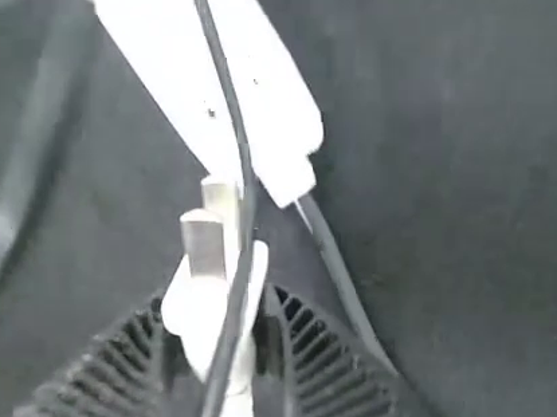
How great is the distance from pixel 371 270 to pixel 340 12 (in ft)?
0.22

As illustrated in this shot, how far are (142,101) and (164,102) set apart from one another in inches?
0.57

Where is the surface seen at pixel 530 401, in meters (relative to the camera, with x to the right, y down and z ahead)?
(0.067, 0.051, 0.163)

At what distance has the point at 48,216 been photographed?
165mm

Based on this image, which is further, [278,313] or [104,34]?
[104,34]

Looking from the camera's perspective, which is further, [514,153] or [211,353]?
[514,153]

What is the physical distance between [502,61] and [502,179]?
29 mm

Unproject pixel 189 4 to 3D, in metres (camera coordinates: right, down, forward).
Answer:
(-0.021, -0.048, 0.143)

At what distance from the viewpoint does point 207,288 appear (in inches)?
4.47

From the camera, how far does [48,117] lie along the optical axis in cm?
16.1

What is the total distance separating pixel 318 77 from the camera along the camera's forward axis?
156mm

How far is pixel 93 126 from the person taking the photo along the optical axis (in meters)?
0.16

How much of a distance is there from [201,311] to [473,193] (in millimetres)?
81

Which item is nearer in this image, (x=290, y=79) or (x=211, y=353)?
(x=211, y=353)

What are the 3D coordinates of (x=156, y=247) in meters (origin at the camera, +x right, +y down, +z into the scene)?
(-0.033, 0.011, 0.164)

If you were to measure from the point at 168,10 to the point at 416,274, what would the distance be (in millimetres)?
91

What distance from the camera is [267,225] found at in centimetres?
16.2

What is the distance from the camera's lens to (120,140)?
16.1 cm

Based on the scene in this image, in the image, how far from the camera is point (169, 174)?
0.530ft

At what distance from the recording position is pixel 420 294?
0.530 ft
